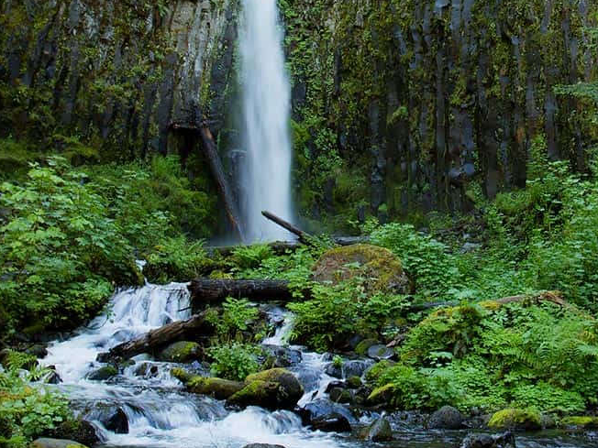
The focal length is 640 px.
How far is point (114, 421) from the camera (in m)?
5.699
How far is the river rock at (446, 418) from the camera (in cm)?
592.2
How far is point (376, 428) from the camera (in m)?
5.570
